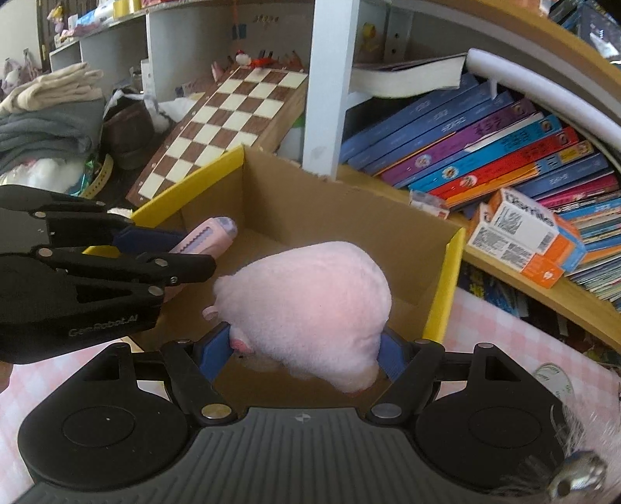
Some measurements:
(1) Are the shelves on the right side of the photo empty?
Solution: No, they hold books.
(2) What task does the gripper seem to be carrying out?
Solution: Moving a plush toy into or out of a box
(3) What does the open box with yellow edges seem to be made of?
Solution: It seems to be made of brown cardboard.
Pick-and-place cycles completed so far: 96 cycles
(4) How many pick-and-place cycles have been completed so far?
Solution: 96 cycles
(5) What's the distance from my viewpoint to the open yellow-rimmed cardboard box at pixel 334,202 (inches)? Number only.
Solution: 10.6
